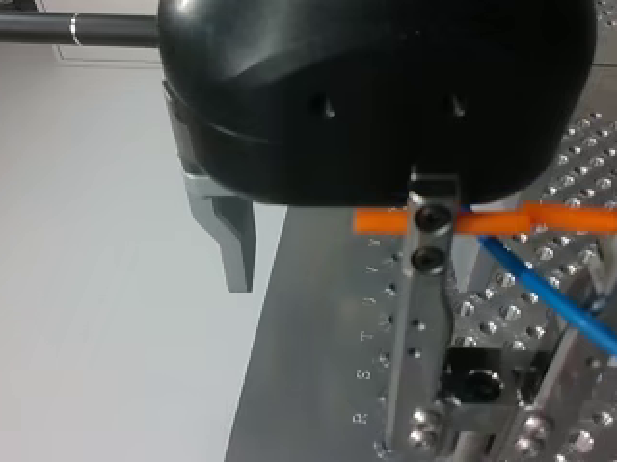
In this image, the depth of the post at (419, 318) is roughly 0.3 feet.
From point (598, 51) to the post at (419, 318) it is 1.4 feet.
Point (145, 29) has a depth from the camera of 1.9 feet.
In the real scene, point (118, 270) and point (43, 95) are separated by 2.5 feet, point to point.
When point (598, 51) and point (47, 160) are compared by camera distance, the farther is point (47, 160).
Along the camera's viewing axis, point (118, 270) is 3.7 feet out.
The distance of point (47, 160) from point (78, 83) is about 1.2 feet.
